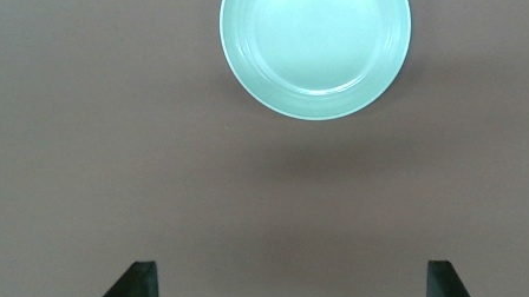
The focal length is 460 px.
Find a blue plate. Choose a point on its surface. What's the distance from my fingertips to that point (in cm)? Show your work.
Where the fingertips would meet: at (293, 270), depth ≈ 16.4 cm
Blue plate: at (314, 17), depth ≈ 48.8 cm
Forward = object depth - fingertip depth = 48.8 - 16.4 = 32.4 cm
Right of the fingertips ≈ 0.2 cm
Down from the fingertips ≈ -14.9 cm
Total distance = √(forward² + right² + down²) = √(32.4² + 0.2² + (-14.9)²) = 35.7 cm
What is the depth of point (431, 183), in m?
0.533
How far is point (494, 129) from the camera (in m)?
0.515
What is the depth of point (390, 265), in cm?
56.0
